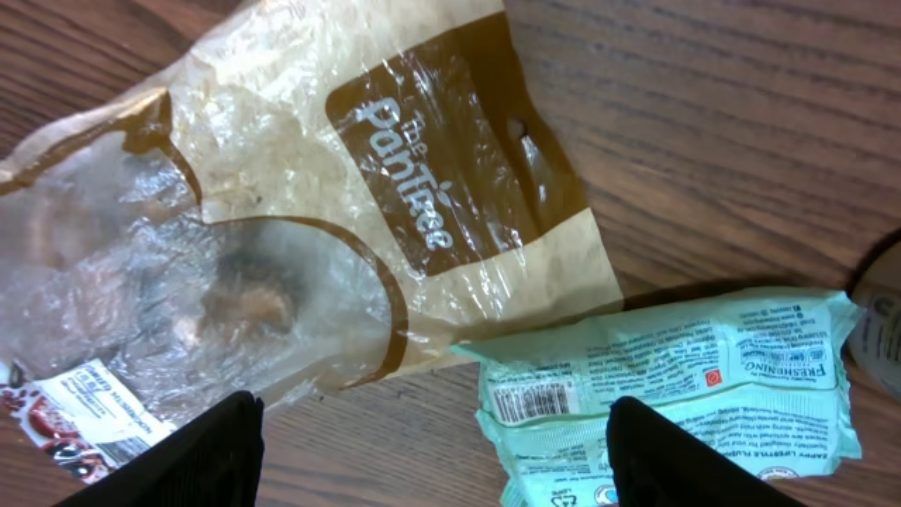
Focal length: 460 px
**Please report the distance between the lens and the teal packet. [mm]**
about 141 mm

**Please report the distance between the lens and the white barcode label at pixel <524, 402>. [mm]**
about 155 mm

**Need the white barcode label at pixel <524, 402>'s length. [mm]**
about 28 mm

